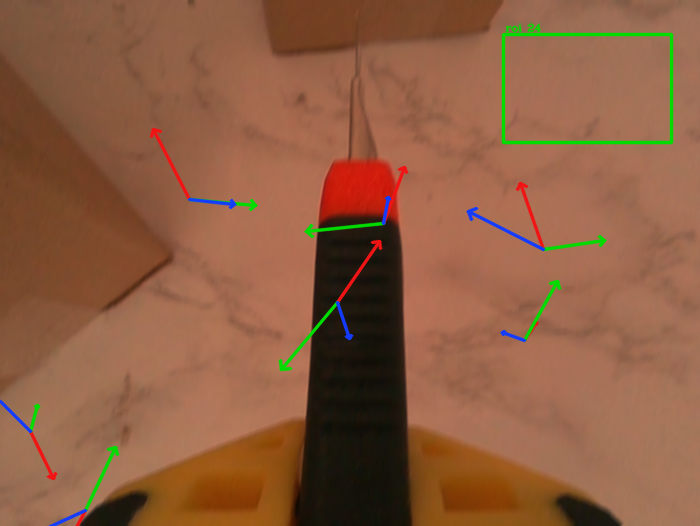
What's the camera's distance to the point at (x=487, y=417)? It's about 9.9 inches away.
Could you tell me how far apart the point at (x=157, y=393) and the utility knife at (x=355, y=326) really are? They're about 7.9 inches apart.
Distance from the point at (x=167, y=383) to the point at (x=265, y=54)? Looks like 7.4 inches.
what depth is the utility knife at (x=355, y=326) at Estimated at 2.7 inches.
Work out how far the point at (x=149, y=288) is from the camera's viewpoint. It's about 9.4 inches away.
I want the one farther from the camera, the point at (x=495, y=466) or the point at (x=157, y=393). The point at (x=157, y=393).
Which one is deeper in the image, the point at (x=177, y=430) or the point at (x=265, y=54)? The point at (x=265, y=54).
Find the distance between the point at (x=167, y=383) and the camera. Its depth is about 9.2 inches.
